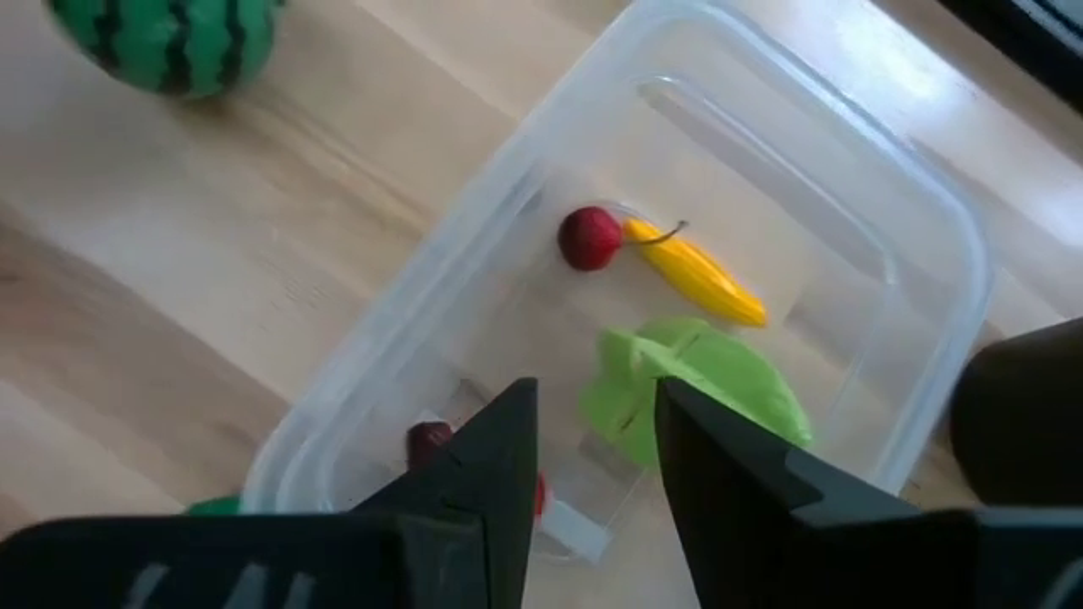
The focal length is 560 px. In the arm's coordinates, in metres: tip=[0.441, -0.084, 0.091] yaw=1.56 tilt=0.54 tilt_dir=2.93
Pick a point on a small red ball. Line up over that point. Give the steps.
Small red ball: pixel (589, 237)
Spot straight below the gripper: (546, 401)
Offset right in the picture ≈ 0.013 m
Offset up in the picture ≈ 0.057 m
Picture right, in the arm's axes = (cos(yaw), sin(yaw)) = (cos(1.56), sin(1.56)) = (0.011, 1.000)
Picture up, in the arm's axes = (-sin(yaw), cos(yaw)) = (-1.000, 0.011)
Move = offset right · picture right + offset up · picture up = 0.013 · (0.011, 1.000) + 0.057 · (-1.000, 0.011) = (-0.057, 0.014) m
Target = tip + move = (0.441, -0.084) + (-0.057, 0.014) = (0.384, -0.070) m
Length of the move = √((-0.057)² + 0.014²) = 0.059 m
Lined up to begin with (within 0.02 m)? 0.059 ≥ 0.02, so no
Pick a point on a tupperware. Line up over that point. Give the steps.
Tupperware: pixel (923, 220)
Spot straight below the gripper: (546, 401)
Offset right in the picture ≈ 0.168 m
Offset up in the picture ≈ 0.078 m
Picture right, in the arm's axes = (cos(yaw), sin(yaw)) = (cos(1.56), sin(1.56)) = (0.011, 1.000)
Picture up, in the arm's axes = (-sin(yaw), cos(yaw)) = (-1.000, 0.011)
Move = offset right · picture right + offset up · picture up = 0.168 · (0.011, 1.000) + 0.078 · (-1.000, 0.011) = (-0.076, 0.169) m
Target = tip + move = (0.441, -0.084) + (-0.076, 0.169) = (0.365, 0.085) m
Length of the move = √((-0.076)² + 0.169²) = 0.185 m
Lined up to begin with (within 0.02 m)? 0.185 ≥ 0.02, so no
